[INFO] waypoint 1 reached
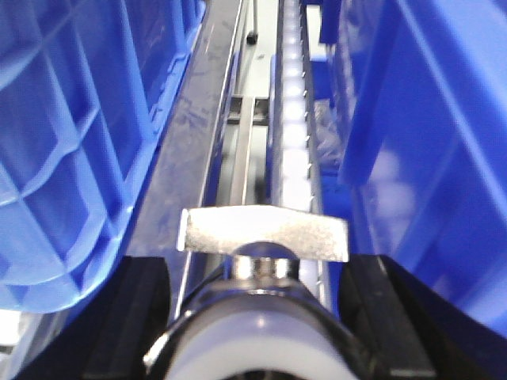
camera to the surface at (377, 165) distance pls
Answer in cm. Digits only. 24.4
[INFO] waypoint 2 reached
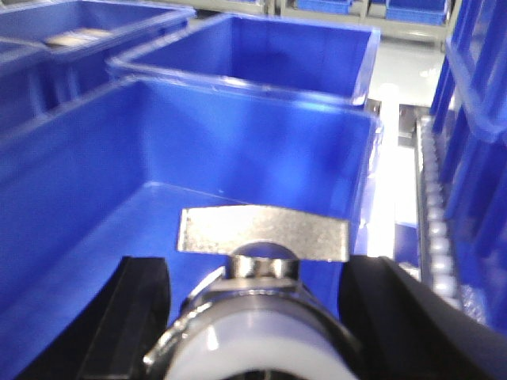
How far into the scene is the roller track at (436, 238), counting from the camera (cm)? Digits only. 53.2
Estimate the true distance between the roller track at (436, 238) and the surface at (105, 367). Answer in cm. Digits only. 53.6
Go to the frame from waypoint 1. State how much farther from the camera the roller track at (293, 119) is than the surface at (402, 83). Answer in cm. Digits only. 18.0
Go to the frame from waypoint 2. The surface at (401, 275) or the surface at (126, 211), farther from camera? surface at (126, 211)
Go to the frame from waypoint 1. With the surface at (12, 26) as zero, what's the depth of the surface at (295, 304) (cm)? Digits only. -5.6
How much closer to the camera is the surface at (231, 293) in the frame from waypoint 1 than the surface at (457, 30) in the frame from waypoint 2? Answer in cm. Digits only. 60.0
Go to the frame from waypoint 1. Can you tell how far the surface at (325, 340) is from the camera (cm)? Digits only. 7.9
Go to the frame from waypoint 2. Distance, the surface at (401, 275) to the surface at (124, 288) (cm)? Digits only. 6.9
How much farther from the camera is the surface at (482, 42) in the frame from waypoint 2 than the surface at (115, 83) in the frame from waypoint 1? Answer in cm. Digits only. 31.8
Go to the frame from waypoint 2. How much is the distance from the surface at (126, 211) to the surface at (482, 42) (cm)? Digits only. 55.1
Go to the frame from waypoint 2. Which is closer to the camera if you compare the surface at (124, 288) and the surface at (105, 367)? surface at (105, 367)
